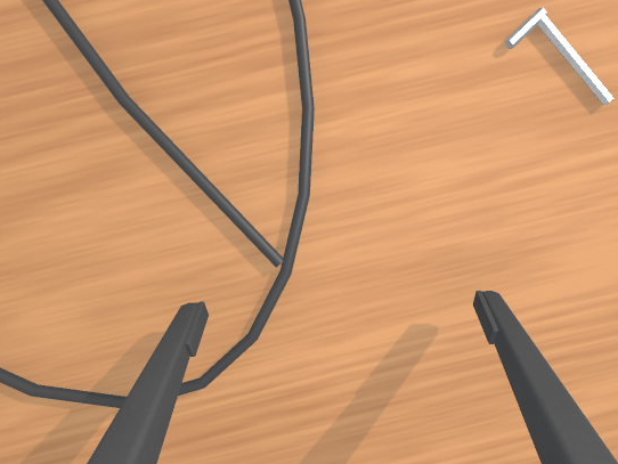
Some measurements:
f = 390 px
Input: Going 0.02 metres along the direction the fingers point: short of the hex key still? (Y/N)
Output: Y.
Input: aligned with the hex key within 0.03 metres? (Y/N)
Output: N.
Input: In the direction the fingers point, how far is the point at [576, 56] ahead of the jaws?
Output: About 0.040 metres.
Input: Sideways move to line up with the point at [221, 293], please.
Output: Left: 0.035 metres.
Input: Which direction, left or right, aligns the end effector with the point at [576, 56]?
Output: Right.
